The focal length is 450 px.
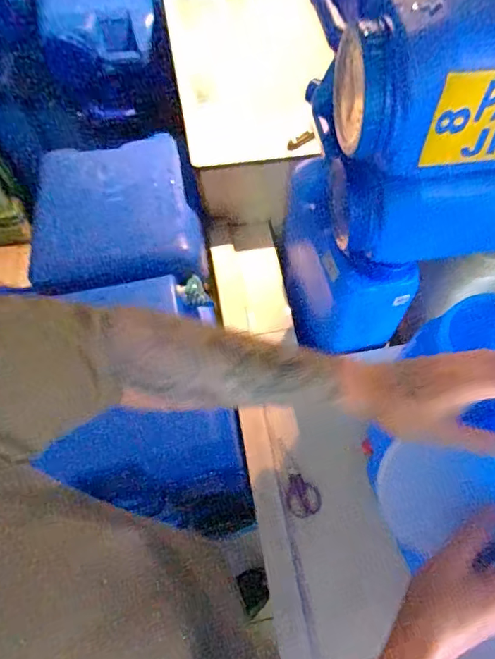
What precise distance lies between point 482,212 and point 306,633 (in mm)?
679

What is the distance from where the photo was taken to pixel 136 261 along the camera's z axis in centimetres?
92.3

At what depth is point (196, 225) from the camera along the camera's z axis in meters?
1.023

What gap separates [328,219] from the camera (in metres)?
0.799

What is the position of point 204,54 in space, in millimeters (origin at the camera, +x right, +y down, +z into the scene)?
(-93, -721, 1382)

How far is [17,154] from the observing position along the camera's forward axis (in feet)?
5.866

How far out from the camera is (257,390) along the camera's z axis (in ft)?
1.197

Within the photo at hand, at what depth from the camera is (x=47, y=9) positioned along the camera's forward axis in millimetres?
1431

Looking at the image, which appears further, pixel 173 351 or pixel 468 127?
pixel 468 127

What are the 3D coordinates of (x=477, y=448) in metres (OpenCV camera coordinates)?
(0.180, 0.094, 0.319)

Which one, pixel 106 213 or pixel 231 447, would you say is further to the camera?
pixel 106 213

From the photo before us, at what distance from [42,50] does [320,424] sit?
4.462 ft

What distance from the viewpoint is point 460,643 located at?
0.924ft

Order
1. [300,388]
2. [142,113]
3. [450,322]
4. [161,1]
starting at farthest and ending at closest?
[142,113], [161,1], [450,322], [300,388]

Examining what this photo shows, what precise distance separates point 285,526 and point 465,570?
468mm

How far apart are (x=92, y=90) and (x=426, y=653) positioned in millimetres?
1674

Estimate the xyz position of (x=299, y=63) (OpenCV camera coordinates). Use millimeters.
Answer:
(156, -687, 1312)

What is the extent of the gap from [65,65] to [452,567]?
1.647 m

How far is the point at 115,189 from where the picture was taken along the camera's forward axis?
3.277ft

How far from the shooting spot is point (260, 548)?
2.350 ft

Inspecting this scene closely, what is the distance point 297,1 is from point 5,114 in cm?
98.7

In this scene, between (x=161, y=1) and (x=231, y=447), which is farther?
(x=161, y=1)

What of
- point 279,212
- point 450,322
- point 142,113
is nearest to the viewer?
point 450,322
